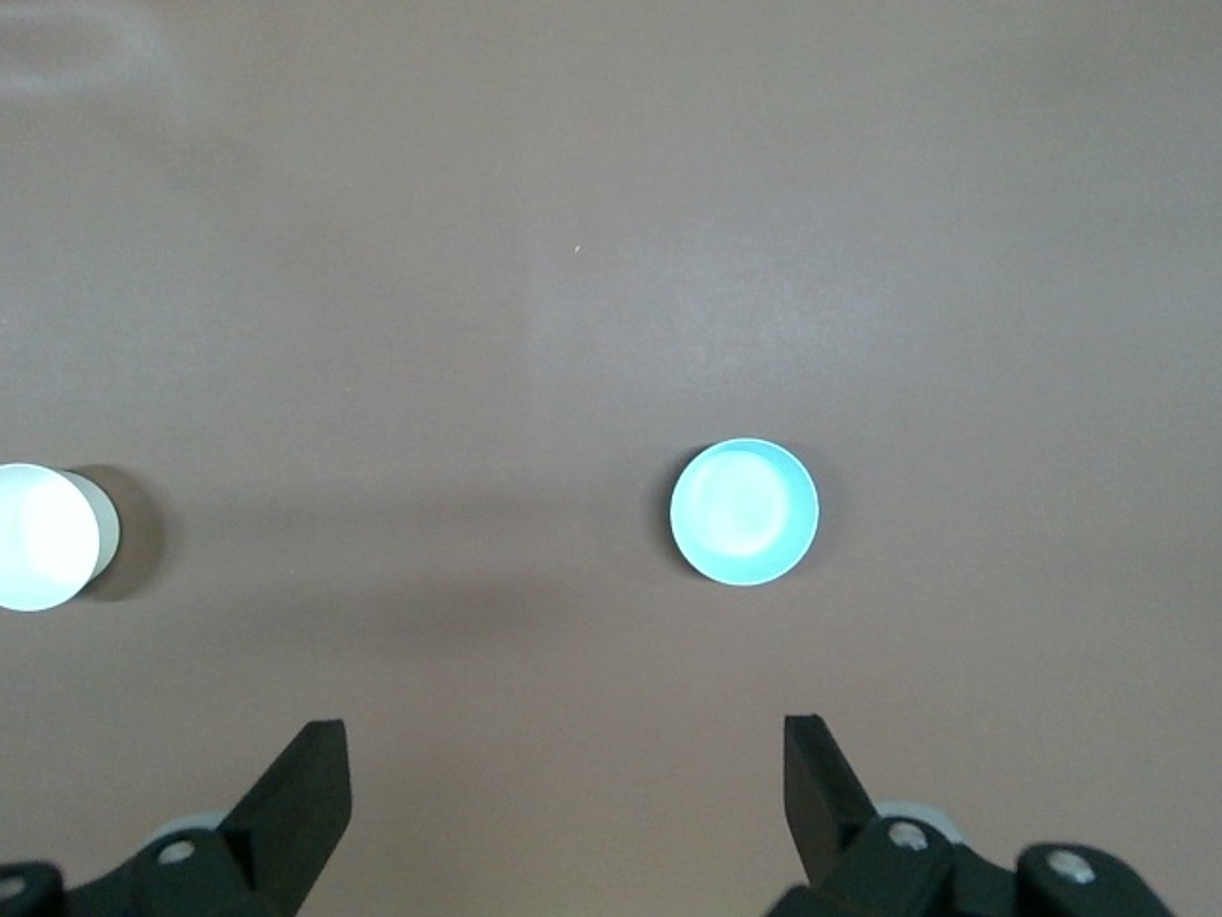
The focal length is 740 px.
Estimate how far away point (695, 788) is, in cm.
66.7
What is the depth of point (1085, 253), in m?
0.620
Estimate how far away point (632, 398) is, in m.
0.633
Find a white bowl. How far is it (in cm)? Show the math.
Position in the image: (42, 539)
Edges: (61, 470), (61, 604)
Span in pixels = 604 - 470 = 134 px
Physical span ~ 10.8 cm
Distance = focal length * physical span / span in pixels = 740 * 10.8 / 134 = 59.6 cm
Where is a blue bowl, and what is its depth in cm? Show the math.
Position in the image: (743, 511)
Edges: (669, 511), (820, 511)
Span in pixels = 820 - 669 = 151 px
Physical span ~ 12.4 cm
Distance = focal length * physical span / span in pixels = 740 * 12.4 / 151 = 60.8 cm
